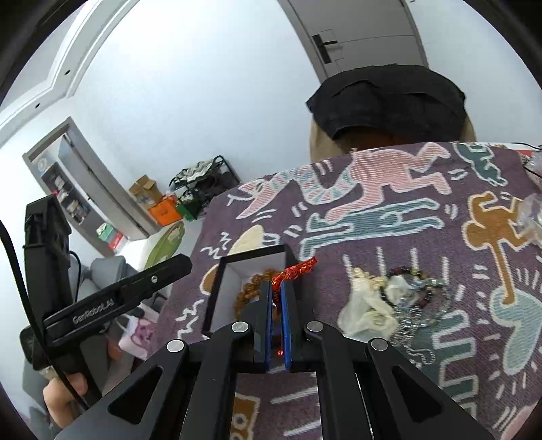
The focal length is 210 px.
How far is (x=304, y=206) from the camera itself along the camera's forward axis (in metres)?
0.380

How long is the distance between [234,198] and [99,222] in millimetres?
3513

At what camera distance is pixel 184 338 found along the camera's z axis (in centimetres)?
28.6

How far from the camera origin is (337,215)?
0.328m

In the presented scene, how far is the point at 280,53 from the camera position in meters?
1.055

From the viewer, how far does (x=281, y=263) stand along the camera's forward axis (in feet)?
0.915

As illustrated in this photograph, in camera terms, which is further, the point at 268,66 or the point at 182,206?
the point at 182,206

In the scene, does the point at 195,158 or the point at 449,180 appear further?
the point at 195,158

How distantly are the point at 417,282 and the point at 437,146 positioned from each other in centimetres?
27.9

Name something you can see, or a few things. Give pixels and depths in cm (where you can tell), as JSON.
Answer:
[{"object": "red knotted cord", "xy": [295, 269]}, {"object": "box", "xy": [216, 290], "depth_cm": 26.1}, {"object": "purple blanket", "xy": [372, 237], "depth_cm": 27.1}]

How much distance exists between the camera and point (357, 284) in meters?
0.231

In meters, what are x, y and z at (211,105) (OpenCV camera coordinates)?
(-0.516, -1.042, 1.419)

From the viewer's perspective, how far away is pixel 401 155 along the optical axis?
31.3 cm

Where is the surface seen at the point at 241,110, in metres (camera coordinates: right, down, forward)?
(-0.259, -0.972, 1.433)

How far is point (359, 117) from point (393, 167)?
0.205 meters

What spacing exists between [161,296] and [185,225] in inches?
37.59

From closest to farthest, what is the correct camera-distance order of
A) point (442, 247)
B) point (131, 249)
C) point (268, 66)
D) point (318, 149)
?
point (442, 247) → point (318, 149) → point (268, 66) → point (131, 249)

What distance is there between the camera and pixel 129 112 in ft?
4.766
